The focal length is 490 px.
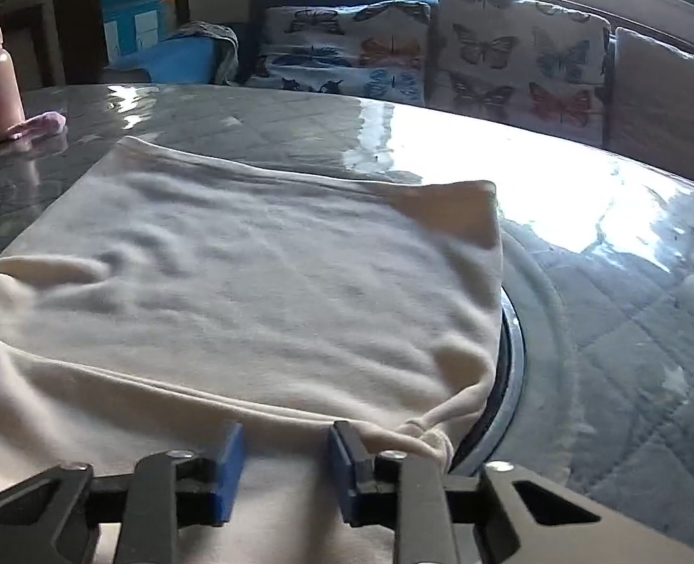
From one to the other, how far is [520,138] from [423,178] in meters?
0.164

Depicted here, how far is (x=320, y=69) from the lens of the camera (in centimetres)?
151.2

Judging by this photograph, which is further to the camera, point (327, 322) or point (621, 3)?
point (621, 3)

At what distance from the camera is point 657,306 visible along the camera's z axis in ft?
0.834

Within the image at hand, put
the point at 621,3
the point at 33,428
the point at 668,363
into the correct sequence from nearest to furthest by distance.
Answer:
the point at 33,428 → the point at 668,363 → the point at 621,3

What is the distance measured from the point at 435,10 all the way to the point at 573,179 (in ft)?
4.656

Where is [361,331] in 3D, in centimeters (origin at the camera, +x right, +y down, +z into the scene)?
(0.6, 2.2, 22.2)

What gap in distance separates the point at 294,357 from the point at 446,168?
0.232 meters

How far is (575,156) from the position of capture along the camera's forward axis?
16.90 inches

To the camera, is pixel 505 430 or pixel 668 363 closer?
pixel 505 430

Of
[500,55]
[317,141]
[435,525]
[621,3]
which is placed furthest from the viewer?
[621,3]

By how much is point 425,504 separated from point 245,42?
187.8 cm

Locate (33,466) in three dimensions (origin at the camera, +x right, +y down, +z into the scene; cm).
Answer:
(-11.6, 6.8, 14.5)

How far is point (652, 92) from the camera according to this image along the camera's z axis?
1.356 meters

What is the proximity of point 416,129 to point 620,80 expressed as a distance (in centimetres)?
143.1

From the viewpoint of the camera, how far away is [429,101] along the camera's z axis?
1.582 metres

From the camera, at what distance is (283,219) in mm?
294

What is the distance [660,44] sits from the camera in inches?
50.88

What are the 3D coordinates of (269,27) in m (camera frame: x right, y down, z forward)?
(-0.260, -0.953, 1.624)

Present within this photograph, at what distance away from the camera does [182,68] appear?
138.3 cm

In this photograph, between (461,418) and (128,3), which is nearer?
(461,418)

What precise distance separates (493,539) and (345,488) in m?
0.040

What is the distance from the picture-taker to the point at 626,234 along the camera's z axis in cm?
32.0
